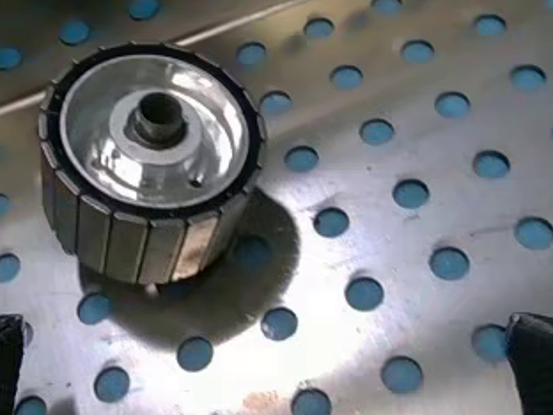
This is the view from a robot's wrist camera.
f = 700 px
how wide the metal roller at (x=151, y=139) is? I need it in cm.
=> 3.3 cm
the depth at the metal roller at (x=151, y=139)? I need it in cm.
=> 10.6 cm
